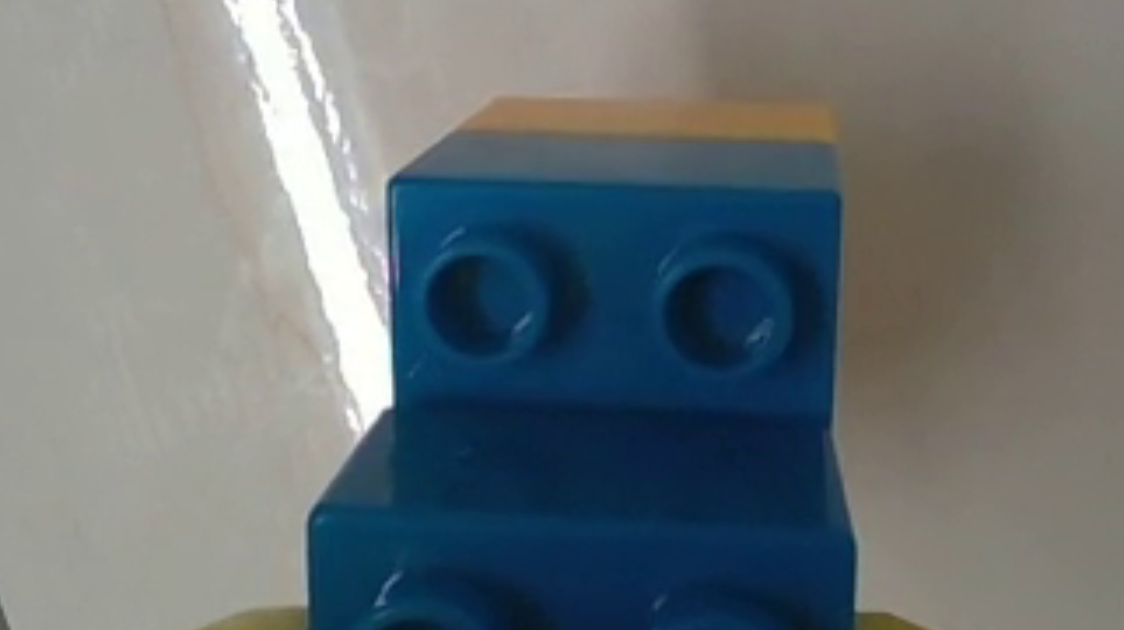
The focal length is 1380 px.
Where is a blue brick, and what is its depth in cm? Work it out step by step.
Pixel: (614, 271)
Opposite edges: (395, 269), (836, 283)
Span in the image = √((836 − 395)² + (283 − 269)²) = 441 px
Real span ≈ 2.9 cm
Depth = focal length × real span / span in the image = 1380 × 2.9 / 441 = 9.1 cm
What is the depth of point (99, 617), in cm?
20.0
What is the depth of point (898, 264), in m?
0.168
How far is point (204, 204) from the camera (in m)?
0.183
